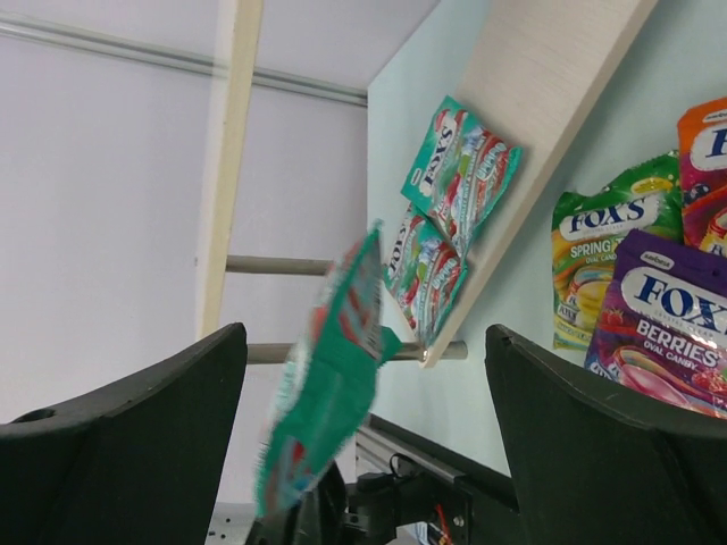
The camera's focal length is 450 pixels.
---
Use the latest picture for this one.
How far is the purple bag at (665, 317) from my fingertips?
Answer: The straight-line distance between the gripper tips and the purple bag at (665, 317) is 27.1 centimeters.
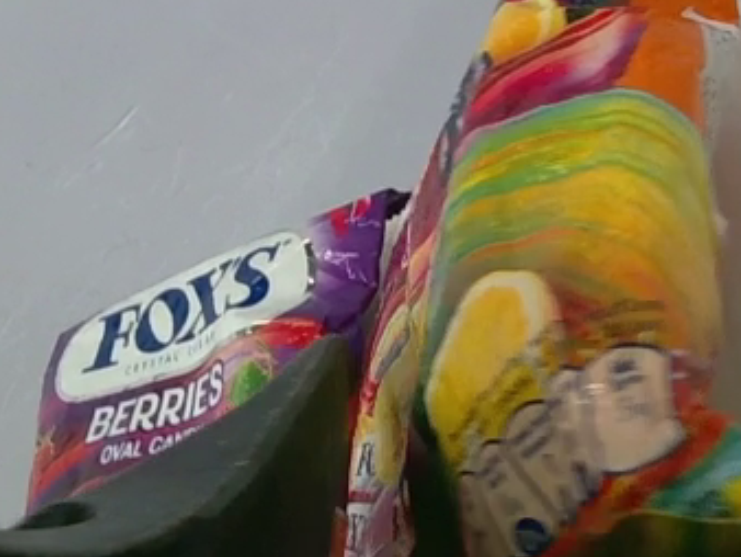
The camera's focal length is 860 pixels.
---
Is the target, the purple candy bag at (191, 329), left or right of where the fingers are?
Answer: The purple candy bag at (191, 329) is positioned to the gripper's left.
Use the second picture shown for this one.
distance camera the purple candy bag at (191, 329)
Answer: In camera coordinates, the purple candy bag at (191, 329) has a depth of 22.9 centimeters.
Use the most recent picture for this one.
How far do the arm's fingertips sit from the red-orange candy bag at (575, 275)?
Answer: Straight-line range from the fingertips to the red-orange candy bag at (575, 275): 6.3 centimeters.
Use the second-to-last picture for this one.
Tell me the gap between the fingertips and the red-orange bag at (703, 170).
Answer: From the end effector fingertips to the red-orange bag at (703, 170) it is 29.2 centimeters.
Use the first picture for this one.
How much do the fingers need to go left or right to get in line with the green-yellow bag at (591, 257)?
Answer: Relative to the jaws, the side-to-side position of the green-yellow bag at (591, 257) is 20.3 centimeters to the right.
